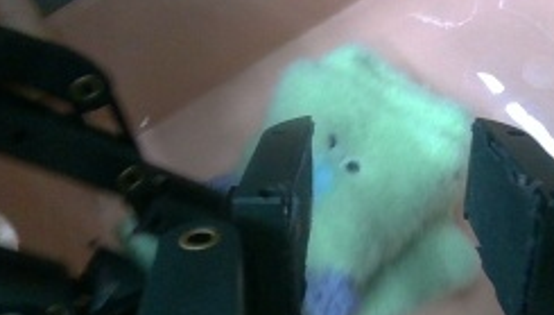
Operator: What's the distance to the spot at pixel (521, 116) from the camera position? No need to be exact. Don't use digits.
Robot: Eighteen centimetres
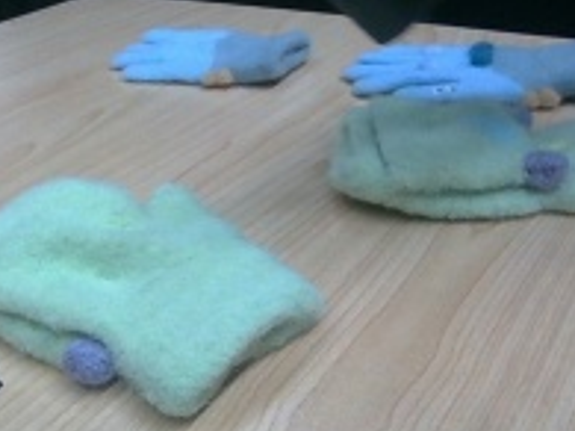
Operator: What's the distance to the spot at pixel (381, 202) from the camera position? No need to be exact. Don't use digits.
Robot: Twenty-five centimetres
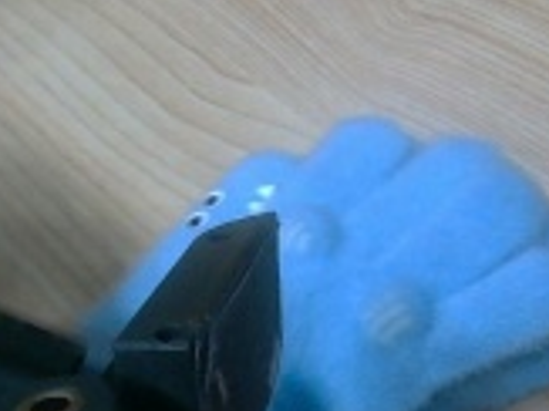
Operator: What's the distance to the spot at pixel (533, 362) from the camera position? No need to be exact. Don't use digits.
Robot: Fourteen centimetres
